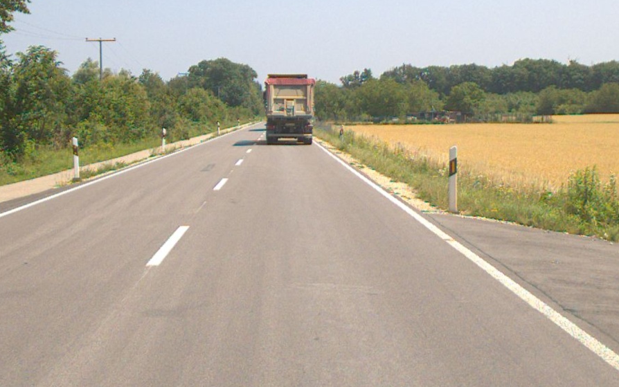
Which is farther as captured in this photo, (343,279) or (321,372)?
(343,279)

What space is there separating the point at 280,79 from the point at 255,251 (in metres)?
46.2

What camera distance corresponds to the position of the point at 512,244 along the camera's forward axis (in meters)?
13.6

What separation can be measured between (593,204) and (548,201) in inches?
47.8

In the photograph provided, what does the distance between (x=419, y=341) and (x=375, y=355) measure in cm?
57

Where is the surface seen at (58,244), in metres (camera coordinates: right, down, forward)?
(-3.10, 0.60, 13.84)

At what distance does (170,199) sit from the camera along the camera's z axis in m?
20.5

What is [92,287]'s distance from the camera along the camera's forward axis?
397 inches

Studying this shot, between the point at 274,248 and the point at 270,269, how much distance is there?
1764 millimetres

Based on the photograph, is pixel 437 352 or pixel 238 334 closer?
pixel 437 352

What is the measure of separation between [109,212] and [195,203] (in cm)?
158

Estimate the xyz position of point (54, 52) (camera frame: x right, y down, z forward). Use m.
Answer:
(-15.09, -7.92, 65.67)

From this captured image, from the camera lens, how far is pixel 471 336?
26.1 ft

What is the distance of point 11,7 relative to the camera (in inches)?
1431

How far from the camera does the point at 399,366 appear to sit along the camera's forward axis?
6.92 meters

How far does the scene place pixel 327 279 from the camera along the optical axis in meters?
10.6

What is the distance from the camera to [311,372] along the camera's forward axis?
6822 mm

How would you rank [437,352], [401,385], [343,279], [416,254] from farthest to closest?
1. [416,254]
2. [343,279]
3. [437,352]
4. [401,385]

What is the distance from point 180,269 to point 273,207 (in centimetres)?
748

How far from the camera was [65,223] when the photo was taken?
54.6 ft

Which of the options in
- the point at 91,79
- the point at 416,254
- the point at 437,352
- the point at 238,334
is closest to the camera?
the point at 437,352

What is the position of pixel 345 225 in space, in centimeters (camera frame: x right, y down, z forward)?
(51, 42, 1572)

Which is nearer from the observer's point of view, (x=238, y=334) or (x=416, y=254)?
(x=238, y=334)
